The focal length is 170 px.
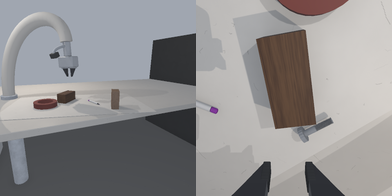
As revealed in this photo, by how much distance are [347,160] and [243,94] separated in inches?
8.09

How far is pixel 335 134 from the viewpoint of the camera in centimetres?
27.9

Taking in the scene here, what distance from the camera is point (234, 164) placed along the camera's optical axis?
304 mm

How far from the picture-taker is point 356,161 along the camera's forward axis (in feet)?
0.988

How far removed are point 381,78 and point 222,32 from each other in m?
0.222

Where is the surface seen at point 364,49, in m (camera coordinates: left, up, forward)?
(-0.090, 0.063, 0.229)

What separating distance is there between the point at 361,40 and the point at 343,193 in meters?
0.272

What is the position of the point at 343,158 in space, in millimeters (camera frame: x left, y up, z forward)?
(-83, -102, 299)

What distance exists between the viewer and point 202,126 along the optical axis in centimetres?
27.5

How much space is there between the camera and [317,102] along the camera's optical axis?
0.845 feet

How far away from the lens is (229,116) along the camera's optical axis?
267 mm

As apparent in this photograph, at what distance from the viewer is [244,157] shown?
298mm

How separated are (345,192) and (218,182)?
0.791 feet

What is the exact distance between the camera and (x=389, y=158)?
298 millimetres

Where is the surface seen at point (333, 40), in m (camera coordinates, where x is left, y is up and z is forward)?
(-0.050, 0.073, 0.225)

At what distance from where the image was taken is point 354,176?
315mm
